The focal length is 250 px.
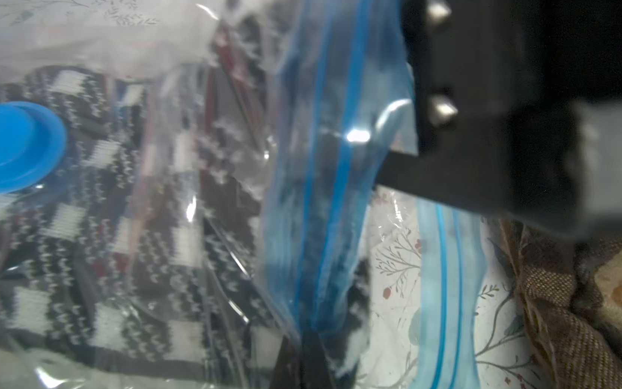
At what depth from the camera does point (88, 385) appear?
0.14 m

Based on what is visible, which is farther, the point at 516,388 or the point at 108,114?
the point at 108,114

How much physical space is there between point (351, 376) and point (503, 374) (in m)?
0.10

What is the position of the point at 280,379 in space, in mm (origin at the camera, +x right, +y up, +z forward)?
(-9, -49, 69)

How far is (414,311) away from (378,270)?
0.04 metres

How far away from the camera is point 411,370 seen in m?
0.16

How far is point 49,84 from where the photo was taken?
8.28 inches

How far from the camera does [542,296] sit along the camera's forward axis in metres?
0.17

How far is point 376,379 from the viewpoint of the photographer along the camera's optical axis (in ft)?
0.53

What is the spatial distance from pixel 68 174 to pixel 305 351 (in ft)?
0.62

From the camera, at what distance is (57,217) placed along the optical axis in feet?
0.52

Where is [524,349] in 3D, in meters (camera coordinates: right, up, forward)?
(0.148, -0.100, 0.171)

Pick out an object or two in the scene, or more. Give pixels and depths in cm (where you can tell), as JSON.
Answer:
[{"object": "blue zip strip", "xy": [314, 181]}, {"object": "black-and-white knit scarf", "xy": [120, 252], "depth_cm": 15.3}]

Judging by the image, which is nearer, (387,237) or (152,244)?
(152,244)

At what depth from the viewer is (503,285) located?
188 mm

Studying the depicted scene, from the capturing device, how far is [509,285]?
0.19m

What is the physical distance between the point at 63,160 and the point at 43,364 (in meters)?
0.12
